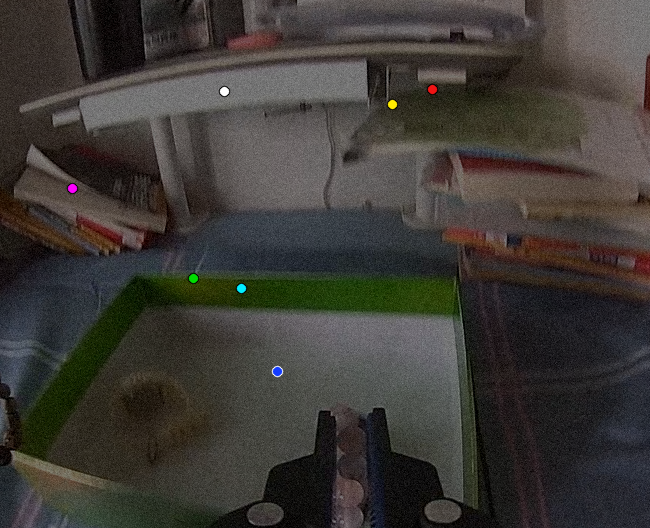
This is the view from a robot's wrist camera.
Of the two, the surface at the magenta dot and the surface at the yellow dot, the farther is the surface at the magenta dot.
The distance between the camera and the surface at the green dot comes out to 37.1 centimetres.
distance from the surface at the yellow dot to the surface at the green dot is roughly 26.1 centimetres
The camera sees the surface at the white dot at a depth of 32.1 centimetres.
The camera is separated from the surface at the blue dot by 36.6 centimetres.
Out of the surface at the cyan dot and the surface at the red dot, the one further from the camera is the surface at the red dot.
